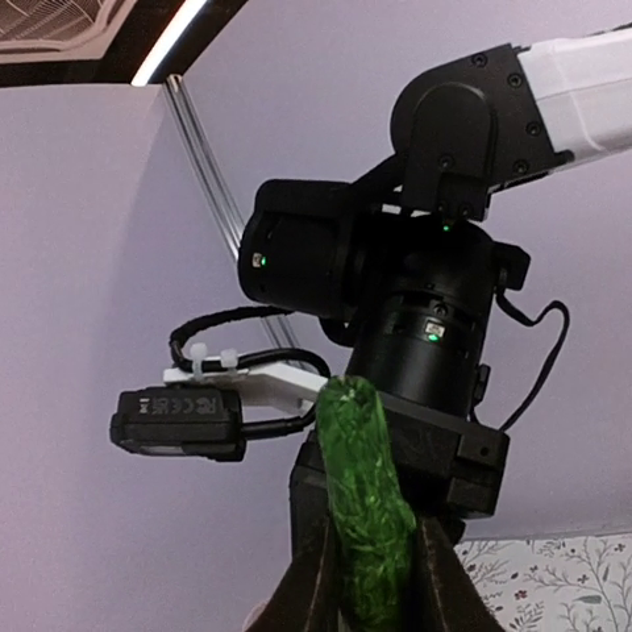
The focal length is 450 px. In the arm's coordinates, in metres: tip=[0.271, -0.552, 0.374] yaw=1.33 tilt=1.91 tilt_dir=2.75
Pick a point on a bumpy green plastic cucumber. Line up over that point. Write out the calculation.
Bumpy green plastic cucumber: pixel (364, 494)
Spot straight below the gripper: (376, 537)
Offset right in the image ≈ 0.003 m
Offset up in the image ≈ -0.005 m, ignoring height (the point only appears above the landing spot because of the viewpoint)
Image right, in the arm's axes = (cos(yaw), sin(yaw)) = (cos(1.33), sin(1.33)) = (0.238, 0.971)
Image up, in the arm's axes = (-sin(yaw), cos(yaw)) = (-0.971, 0.238)
Move = offset right * image right + offset up * image up = 0.003 * (0.238, 0.971) + (-0.005) * (-0.971, 0.238) = (0.006, 0.002) m
New position = tip + move = (0.271, -0.552) + (0.006, 0.002) = (0.277, -0.550) m
Length of the move = sqrt(0.006^2 + 0.002^2) = 0.006 m
Lined up to begin with (within 0.02 m)? 0.006 < 0.02, so yes
